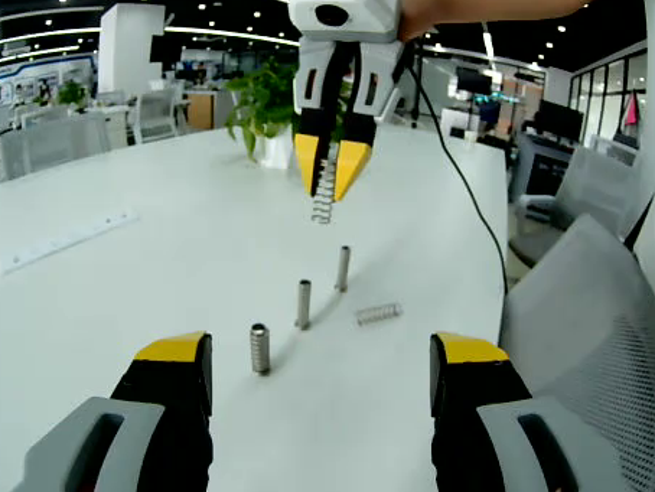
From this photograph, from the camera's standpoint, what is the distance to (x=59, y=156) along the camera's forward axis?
0.714 m

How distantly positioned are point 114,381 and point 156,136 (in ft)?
9.883

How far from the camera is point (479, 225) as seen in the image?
0.585m

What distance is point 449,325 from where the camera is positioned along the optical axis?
1.086 ft

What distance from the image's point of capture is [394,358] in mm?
286

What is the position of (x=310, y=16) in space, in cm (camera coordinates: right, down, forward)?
(-1.0, -15.2, 16.2)

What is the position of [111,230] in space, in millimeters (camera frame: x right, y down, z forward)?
(-362, -16, 424)

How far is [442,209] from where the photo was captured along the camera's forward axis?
636mm

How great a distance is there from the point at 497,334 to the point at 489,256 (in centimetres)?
19.8

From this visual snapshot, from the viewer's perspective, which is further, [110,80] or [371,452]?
[110,80]

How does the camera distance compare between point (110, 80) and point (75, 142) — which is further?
point (110, 80)

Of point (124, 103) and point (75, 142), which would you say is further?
point (124, 103)

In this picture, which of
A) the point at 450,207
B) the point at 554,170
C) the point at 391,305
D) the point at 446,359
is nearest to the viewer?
the point at 446,359

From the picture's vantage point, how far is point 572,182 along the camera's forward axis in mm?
1279

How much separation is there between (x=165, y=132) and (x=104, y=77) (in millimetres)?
3253

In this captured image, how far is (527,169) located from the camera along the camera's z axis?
8.535 ft

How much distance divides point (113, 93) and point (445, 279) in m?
4.233

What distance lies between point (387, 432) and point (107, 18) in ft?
21.591

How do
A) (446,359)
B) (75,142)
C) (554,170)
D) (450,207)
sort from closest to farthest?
(446,359) → (450,207) → (75,142) → (554,170)

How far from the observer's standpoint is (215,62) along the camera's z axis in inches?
200.30

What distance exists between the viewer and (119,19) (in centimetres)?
326.4

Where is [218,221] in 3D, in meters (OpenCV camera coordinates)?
(-0.185, -0.039, 0.497)

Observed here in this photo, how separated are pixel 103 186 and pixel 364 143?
0.668 metres
